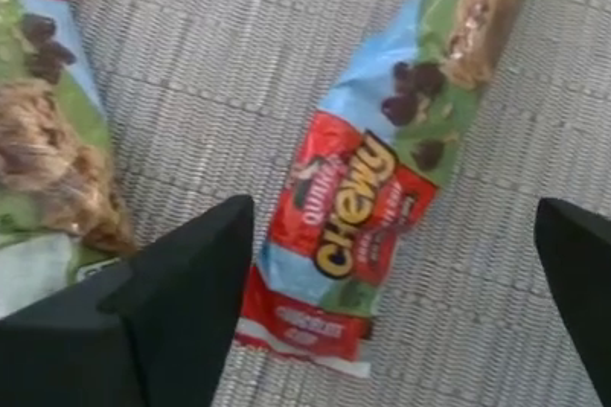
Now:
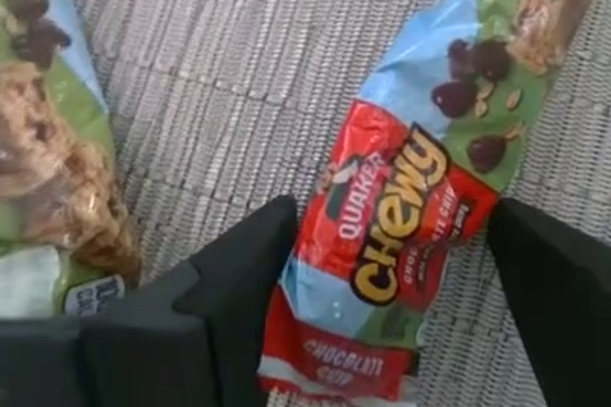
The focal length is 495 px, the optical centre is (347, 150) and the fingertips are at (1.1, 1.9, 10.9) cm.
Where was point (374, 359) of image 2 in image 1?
[334, 324]
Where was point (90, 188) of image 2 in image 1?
[94, 184]
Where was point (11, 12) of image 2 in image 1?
[25, 36]
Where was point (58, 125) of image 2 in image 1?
[66, 131]
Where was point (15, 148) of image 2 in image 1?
[32, 151]
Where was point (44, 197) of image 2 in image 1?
[57, 192]
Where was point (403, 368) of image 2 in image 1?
[359, 333]
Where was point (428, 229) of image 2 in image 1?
[378, 217]
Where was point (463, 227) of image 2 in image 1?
[410, 216]
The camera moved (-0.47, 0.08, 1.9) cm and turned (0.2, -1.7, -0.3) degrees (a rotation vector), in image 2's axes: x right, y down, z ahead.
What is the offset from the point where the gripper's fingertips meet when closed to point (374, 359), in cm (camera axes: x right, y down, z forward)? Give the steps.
Same point in image 1: (334, 324)
Lens distortion: small
Without the rotation = (334, 324) rotated by (-0.2, 1.7, 0.3) degrees = (348, 326)
Disparity in y = 326 - 359 = -33 px
Pixels from centre = 326 - 150 = 176 px
Depth = (focal length * move down - pixels from centre * move ahead) / disparity = (495 * 0.08 - 176 * 1.9) / (-33) = (39.6 - 334.4) / (-33) = -294.8 / (-33) = 8.9 cm
Right of the camera = (x - centre x) * depth / focal length = (374 - 347) * 8.9 / 495 = 0.5 cm
Down from the camera = (y - centre y) * depth / focal length = (359 - 150) * 8.9 / 495 = 3.8 cm
Offset = (right, down, depth) - fingertips = (0.5, 3.8, 8.9) - (1.1, 1.9, 10.9) = (-0.6, 1.9, -2.0) cm
If I closed now, would that point be between the fingertips? maybe
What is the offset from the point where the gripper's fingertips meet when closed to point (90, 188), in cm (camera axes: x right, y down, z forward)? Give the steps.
Same point in image 1: (94, 184)
Lens distortion: small
Without the rotation = (94, 184) rotated by (-0.2, 1.7, 0.3) degrees = (112, 184)
Disparity in x = 112 - 90 = 22 px
Pixels from centre = 112 - 347 = -235 px
Depth = (focal length * move right - pixels from centre * move ahead) / disparity = (495 * (-0.47) - (-235) * 1.9) / 22 = (-232.65 - (-446.5)) / 22 = 213.85 / 22 = 9.7 cm
Right of the camera = (x - centre x) * depth / focal length = (90 - 347) * 9.7 / 495 = -5.0 cm
Down from the camera = (y - centre y) * depth / focal length = (188 - 150) * 9.7 / 495 = 0.7 cm
Offset = (right, down, depth) - fingertips = (-5.0, 0.7, 9.7) - (1.1, 1.9, 10.9) = (-6.1, -1.2, -1.2) cm
If I closed now, would that point be between the fingertips? no
